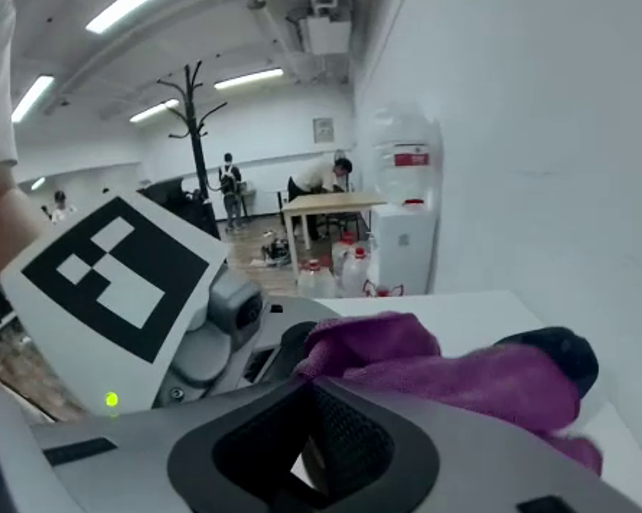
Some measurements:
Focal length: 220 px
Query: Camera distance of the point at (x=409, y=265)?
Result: about 108.0cm
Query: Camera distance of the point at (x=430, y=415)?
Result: about 6.2cm
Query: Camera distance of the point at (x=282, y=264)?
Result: about 288.0cm
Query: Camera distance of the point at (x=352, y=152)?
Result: about 437.6cm
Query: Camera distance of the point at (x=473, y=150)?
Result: about 64.1cm
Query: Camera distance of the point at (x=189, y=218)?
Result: about 115.2cm
